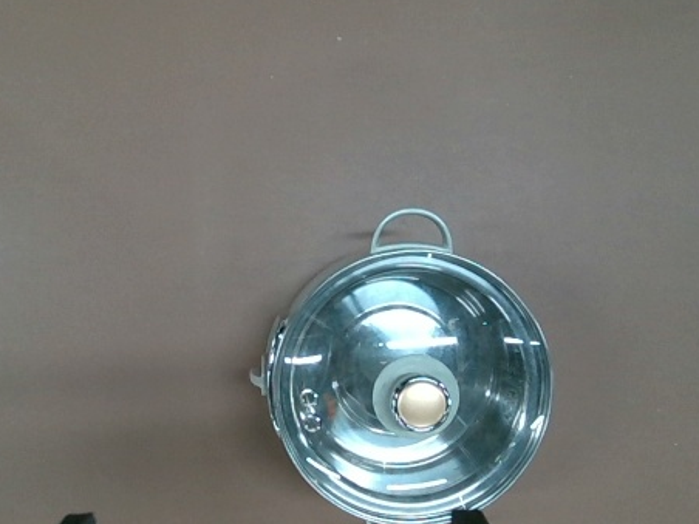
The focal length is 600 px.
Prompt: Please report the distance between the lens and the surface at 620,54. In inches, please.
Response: The depth is 26.2in.

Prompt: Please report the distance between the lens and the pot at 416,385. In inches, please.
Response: The depth is 18.1in.

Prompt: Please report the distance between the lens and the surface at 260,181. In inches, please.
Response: The depth is 25.3in.

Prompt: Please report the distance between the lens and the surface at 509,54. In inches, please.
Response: The depth is 25.9in.

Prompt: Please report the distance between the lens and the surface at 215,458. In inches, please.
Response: The depth is 24.9in.

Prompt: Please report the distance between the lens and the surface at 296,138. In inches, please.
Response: The depth is 25.4in.

